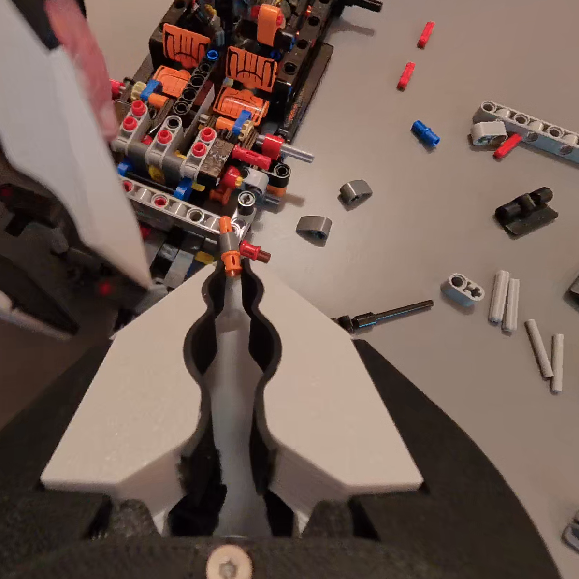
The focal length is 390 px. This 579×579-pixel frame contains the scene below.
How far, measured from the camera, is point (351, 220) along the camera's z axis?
19.2 cm

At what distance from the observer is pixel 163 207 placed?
0.156 m

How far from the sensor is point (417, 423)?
0.255 feet

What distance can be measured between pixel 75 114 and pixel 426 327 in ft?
0.499

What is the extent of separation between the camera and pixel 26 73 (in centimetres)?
7.7

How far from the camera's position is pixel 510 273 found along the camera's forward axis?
0.623 feet

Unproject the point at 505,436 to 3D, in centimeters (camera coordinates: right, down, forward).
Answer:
(8.1, 5.8, 16.5)

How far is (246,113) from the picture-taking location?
0.581 feet

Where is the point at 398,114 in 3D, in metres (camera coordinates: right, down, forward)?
(0.053, -0.090, 0.216)

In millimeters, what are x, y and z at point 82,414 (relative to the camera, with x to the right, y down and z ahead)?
(-40, 24, 69)

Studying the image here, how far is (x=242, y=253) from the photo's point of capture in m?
0.163

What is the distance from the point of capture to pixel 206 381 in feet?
0.522

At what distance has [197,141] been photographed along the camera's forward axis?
16.0 cm
